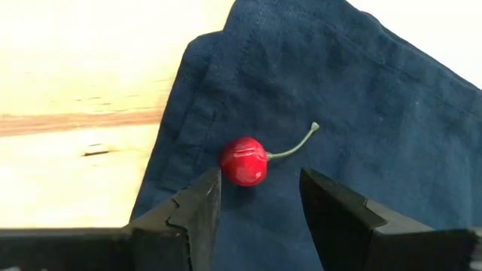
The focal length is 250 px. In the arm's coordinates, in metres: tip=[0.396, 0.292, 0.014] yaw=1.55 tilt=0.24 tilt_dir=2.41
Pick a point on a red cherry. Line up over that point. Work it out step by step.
Red cherry: at (242, 159)
Spot straight below the gripper: (263, 178)
Offset right in the image ≈ -0.009 m
Offset up in the image ≈ 0.009 m
Image right, in the arm's axes = (cos(yaw), sin(yaw)) = (cos(1.55), sin(1.55)) = (0.021, 1.000)
Image up, in the arm's axes = (-sin(yaw), cos(yaw)) = (-1.000, 0.021)
Move = offset right * image right + offset up * image up = -0.009 * (0.021, 1.000) + 0.009 * (-1.000, 0.021) = (-0.009, -0.009) m
Target = tip + move = (0.396, 0.292) + (-0.009, -0.009) = (0.387, 0.283) m
Distance to move = sqrt((-0.009)^2 + (-0.009)^2) = 0.013 m
Lined up before the move (within 0.02 m)? 0.013 < 0.02, so yes
